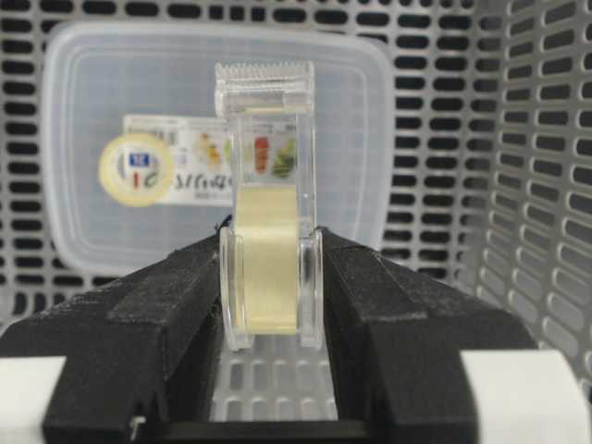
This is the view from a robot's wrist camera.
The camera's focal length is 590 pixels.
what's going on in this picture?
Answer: a black gripper is holding a clear plastic item with a pale yellow part over a gray perforated crate that has a translucent, labeled plastic container in it.
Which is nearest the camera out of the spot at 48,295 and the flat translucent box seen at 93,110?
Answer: The flat translucent box seen at 93,110.
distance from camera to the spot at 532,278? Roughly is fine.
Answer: 15 inches.
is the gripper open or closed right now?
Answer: closed on a clear plastic item
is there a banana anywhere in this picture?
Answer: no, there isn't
